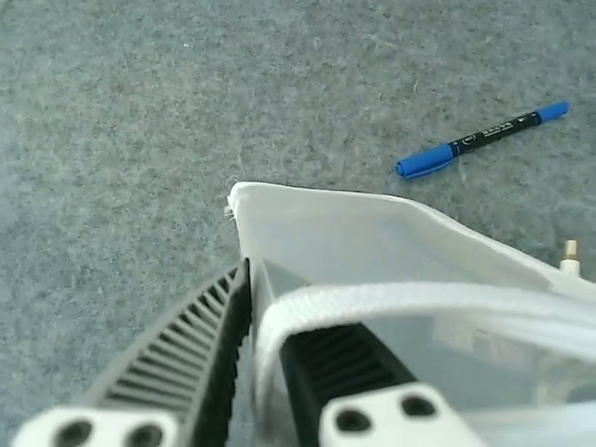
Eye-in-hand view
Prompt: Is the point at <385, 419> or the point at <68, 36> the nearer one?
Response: point at <385, 419>

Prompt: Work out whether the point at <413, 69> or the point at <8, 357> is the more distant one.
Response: point at <413, 69>

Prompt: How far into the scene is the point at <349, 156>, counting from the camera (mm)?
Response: 291

